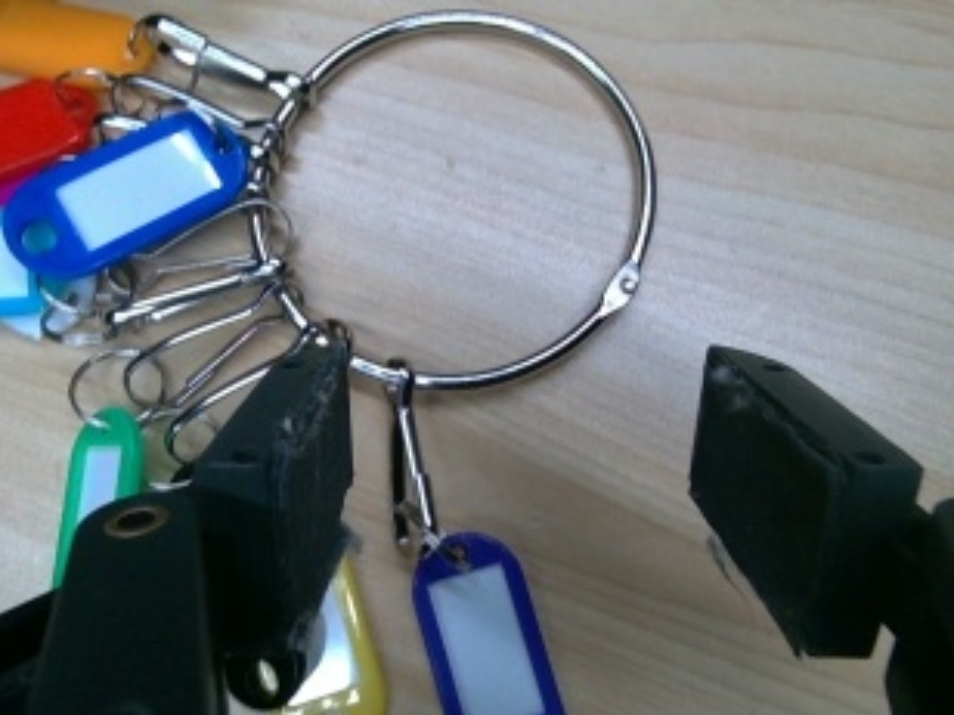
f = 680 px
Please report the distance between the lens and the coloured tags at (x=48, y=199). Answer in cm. 13.0cm
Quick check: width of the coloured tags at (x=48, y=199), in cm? 2.3cm
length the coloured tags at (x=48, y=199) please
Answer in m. 0.049m
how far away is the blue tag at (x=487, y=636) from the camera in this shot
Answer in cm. 12.6cm
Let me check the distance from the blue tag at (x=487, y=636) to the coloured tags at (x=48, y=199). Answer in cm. 11.9cm
